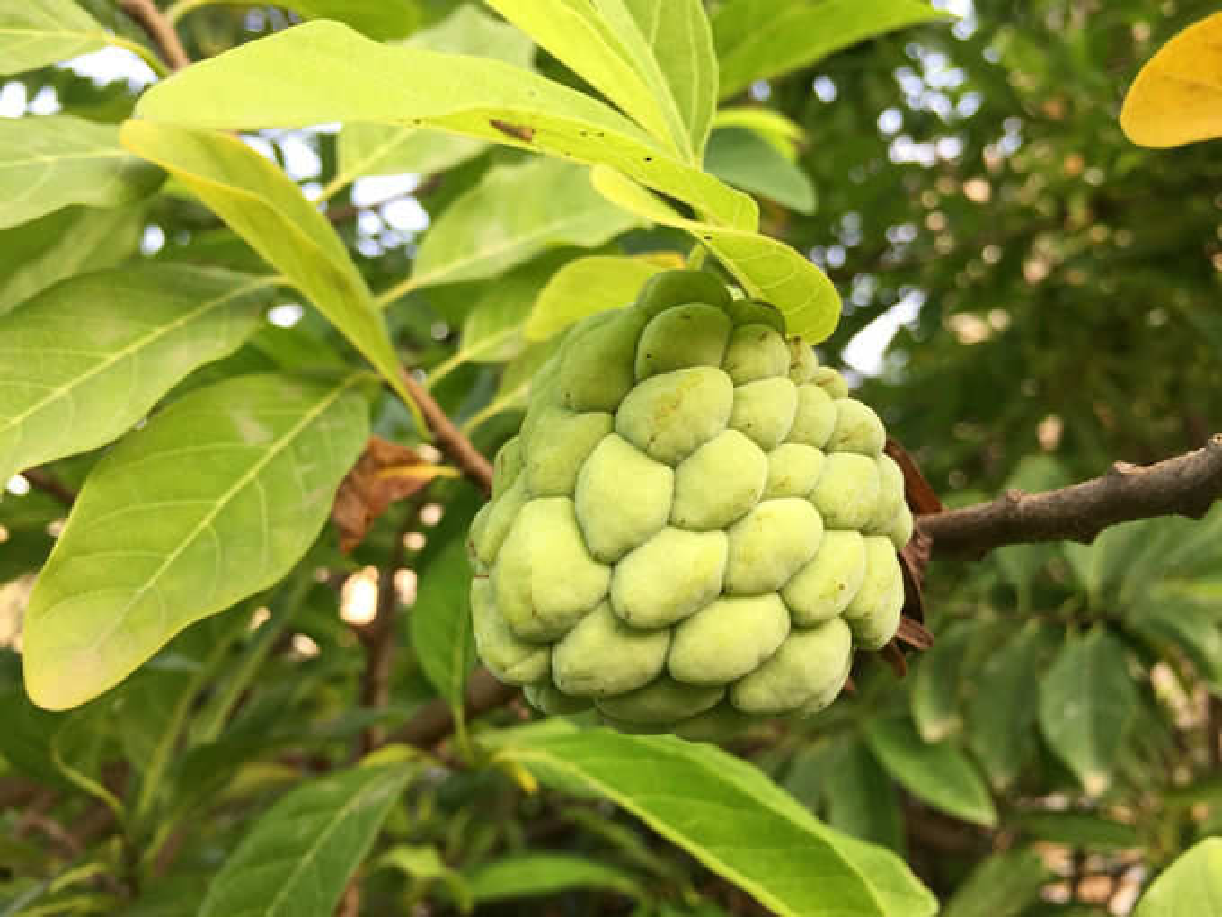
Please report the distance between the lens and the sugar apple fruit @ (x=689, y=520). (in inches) 11.9 in or so.
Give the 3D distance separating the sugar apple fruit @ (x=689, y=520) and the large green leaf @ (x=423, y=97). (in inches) 3.5 in or so.
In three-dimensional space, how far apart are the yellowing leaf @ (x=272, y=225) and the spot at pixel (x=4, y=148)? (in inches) Somewhere around 2.5 in.
